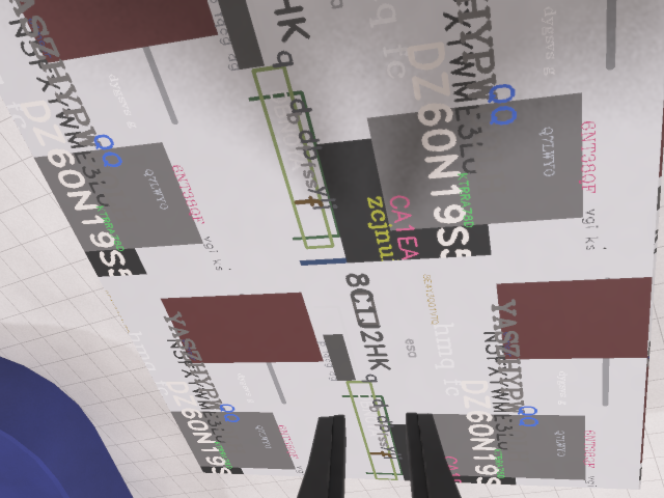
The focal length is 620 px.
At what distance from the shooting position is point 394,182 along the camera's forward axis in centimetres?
15.4

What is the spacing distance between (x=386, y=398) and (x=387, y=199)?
7.5 cm

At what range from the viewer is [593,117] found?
13.4 cm

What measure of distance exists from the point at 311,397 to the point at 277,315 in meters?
0.036

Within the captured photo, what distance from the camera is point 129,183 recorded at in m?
0.174

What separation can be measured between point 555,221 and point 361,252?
51mm

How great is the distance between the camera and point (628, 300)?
15.9 centimetres

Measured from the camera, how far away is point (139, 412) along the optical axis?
291 mm

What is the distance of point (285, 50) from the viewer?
0.464 feet

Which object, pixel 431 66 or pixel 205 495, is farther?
pixel 205 495

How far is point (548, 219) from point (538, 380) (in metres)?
0.056

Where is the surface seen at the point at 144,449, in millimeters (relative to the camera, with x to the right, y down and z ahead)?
(-91, 98, 308)

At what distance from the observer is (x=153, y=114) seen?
15.9 cm

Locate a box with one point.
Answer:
[363,216]

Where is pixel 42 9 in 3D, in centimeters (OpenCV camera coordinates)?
(-6.8, -5.6, 15.0)

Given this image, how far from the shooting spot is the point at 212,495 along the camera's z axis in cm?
31.9
